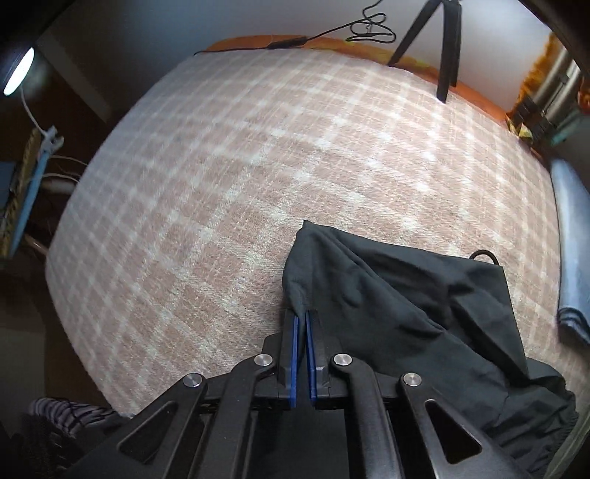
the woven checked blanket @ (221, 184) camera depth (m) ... 0.200
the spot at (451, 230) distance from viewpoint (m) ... 0.168
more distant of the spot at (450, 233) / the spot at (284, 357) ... spot at (450, 233)
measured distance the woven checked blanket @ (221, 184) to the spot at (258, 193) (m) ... 0.040
